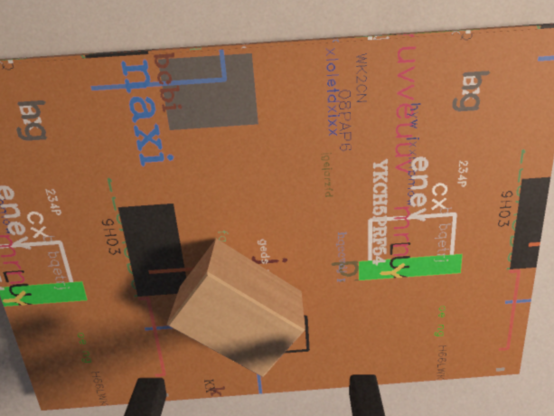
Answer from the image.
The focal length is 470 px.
Say the depth of the block located at [239, 309]. Measure in metres.
Answer:
0.165 m.
Judging from the image, how far is the block located at [239, 309] from pixel [68, 135]? Measure in metres.
Answer:
0.087 m.
Estimate the extra distance from the camera to pixel [34, 379] compared with the book located at [276, 174]. Measure in metres.
Answer:
0.036 m.
